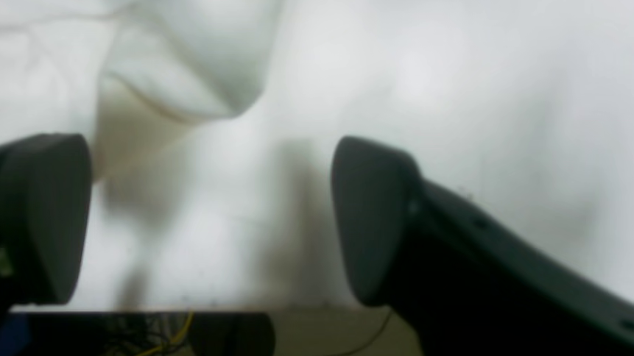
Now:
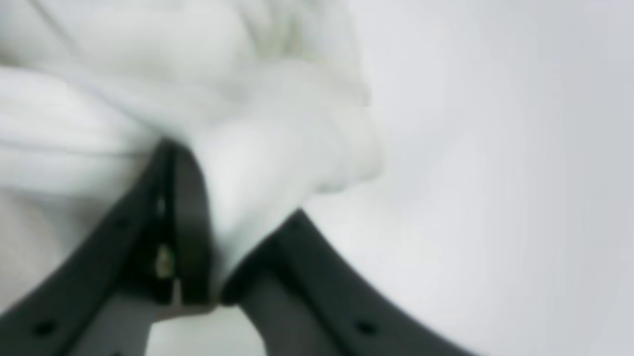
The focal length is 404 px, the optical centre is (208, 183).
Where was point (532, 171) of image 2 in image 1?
out of view
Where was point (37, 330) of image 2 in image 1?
on the gripper
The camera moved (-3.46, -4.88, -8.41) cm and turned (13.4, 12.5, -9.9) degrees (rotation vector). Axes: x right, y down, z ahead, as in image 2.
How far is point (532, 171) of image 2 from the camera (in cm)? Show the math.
Same point in image 1: out of view, so can't triangulate
Estimated depth: about 26.7 cm
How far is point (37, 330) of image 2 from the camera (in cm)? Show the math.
Same point in image 1: it moves with the camera, so can't triangulate
Estimated depth: about 5.9 cm
